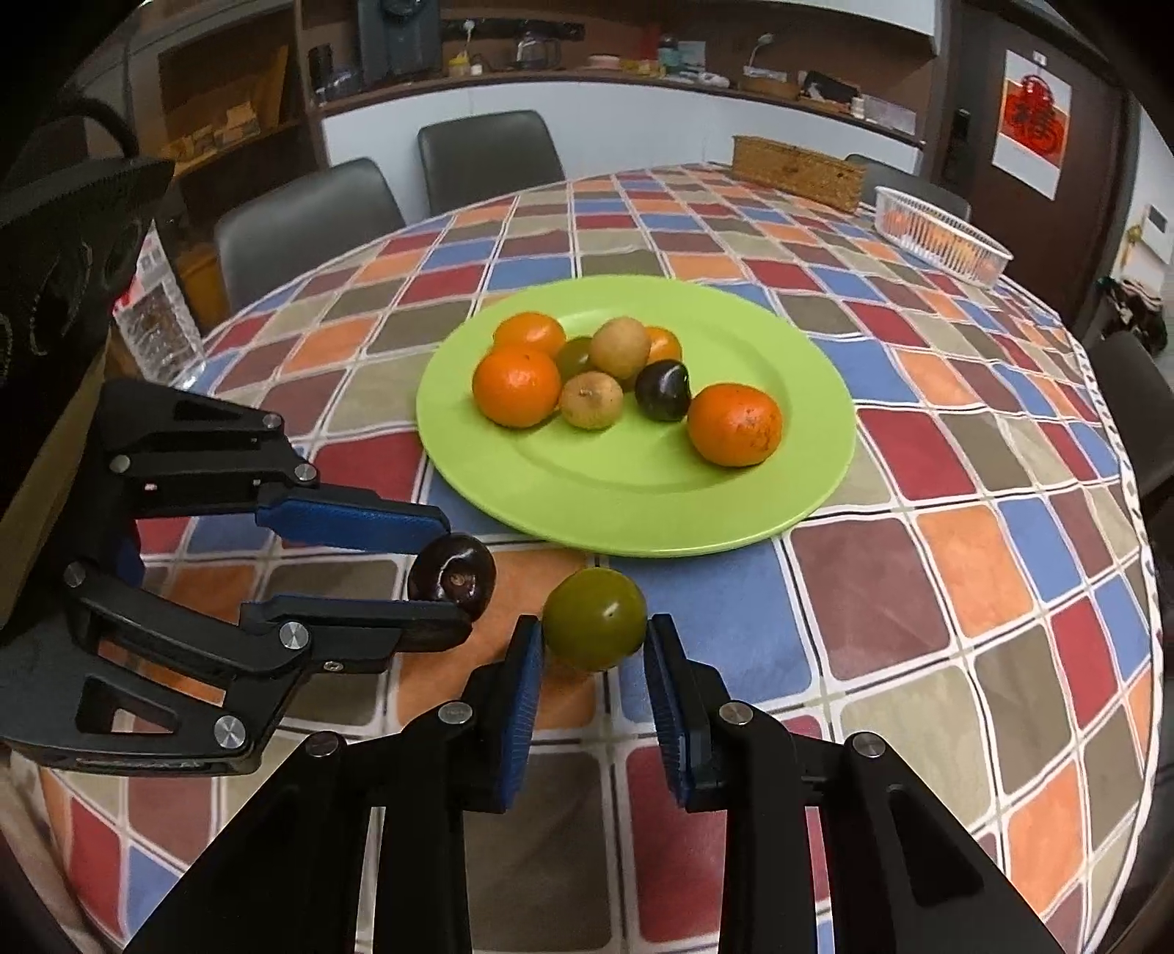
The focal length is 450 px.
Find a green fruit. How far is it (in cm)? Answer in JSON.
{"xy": [596, 614], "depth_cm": 11.0}
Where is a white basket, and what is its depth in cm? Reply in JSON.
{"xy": [910, 223], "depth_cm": 46.4}
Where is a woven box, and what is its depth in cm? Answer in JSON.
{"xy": [797, 170], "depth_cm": 59.9}
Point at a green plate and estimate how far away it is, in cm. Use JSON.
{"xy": [629, 488], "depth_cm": 18.4}
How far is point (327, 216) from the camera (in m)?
0.620
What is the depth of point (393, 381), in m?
0.246
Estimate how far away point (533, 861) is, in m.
0.103
